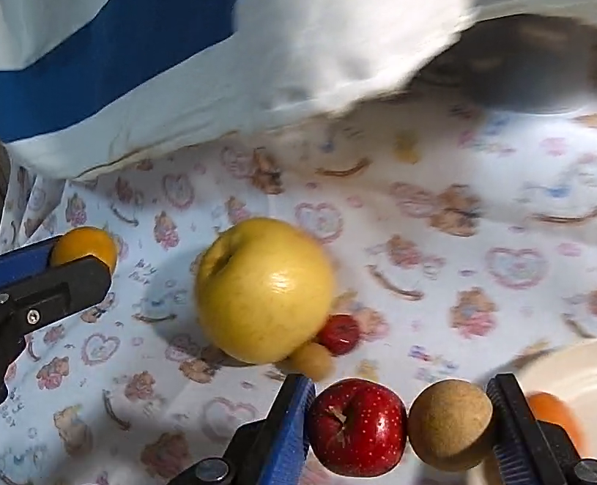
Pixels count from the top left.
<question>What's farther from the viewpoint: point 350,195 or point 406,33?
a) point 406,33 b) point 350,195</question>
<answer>b</answer>
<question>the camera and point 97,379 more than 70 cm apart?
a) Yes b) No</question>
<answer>b</answer>
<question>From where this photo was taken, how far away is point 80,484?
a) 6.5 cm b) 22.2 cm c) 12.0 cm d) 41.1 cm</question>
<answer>b</answer>
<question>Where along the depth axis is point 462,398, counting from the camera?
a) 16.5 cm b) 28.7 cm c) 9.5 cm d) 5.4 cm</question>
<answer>c</answer>
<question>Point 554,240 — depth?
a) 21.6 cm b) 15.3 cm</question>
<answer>a</answer>
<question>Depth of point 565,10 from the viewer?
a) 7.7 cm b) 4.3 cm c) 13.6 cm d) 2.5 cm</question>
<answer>c</answer>
